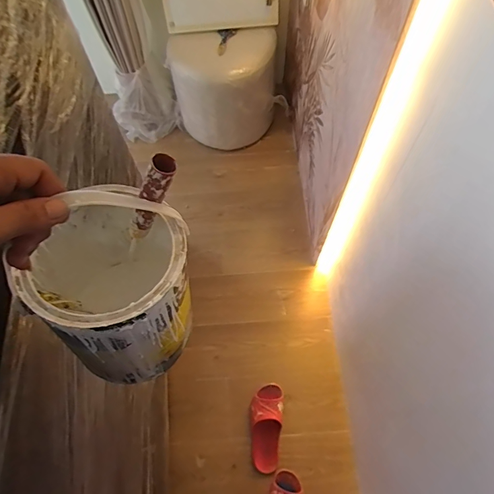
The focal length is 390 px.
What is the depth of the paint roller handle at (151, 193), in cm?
39.3
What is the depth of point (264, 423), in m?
1.30
